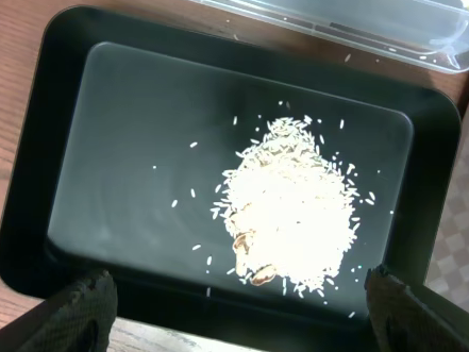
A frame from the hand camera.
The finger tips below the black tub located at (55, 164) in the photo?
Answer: Yes
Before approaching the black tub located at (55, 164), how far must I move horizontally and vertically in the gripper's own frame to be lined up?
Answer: Left 13.0cm, then down 3.7cm
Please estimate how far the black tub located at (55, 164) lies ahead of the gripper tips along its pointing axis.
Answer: 15.0cm
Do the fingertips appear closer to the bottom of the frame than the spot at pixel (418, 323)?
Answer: No
